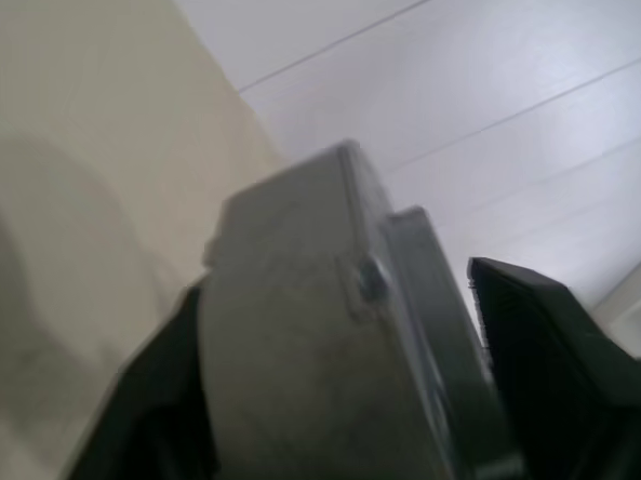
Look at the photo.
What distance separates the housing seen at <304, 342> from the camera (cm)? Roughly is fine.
6
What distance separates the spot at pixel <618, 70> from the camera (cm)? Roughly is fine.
68
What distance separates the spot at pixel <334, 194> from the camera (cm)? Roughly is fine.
8
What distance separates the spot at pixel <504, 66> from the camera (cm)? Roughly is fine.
67
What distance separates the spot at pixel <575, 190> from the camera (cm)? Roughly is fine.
86
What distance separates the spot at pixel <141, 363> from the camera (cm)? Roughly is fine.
7
